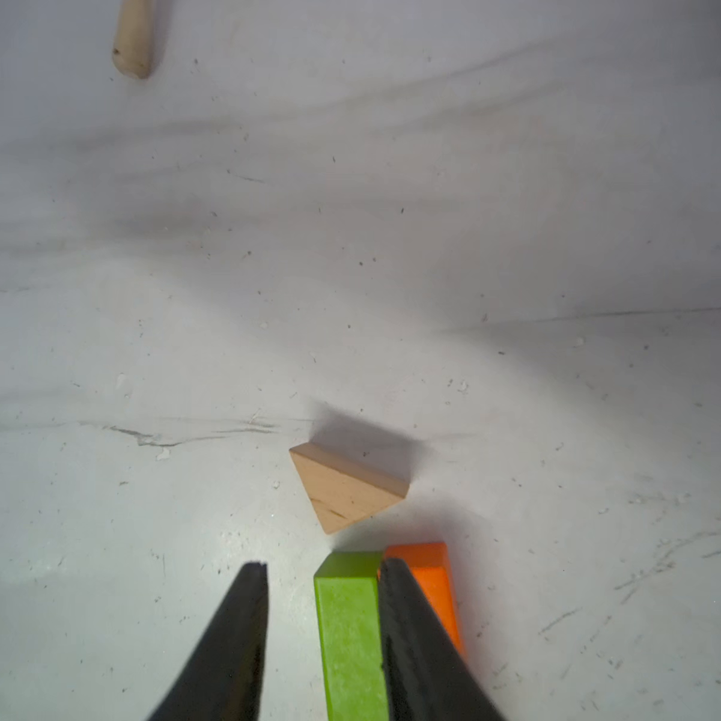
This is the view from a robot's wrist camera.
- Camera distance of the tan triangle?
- 18.3 centimeters
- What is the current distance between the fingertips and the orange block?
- 10.2 centimeters
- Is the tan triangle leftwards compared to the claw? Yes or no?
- no
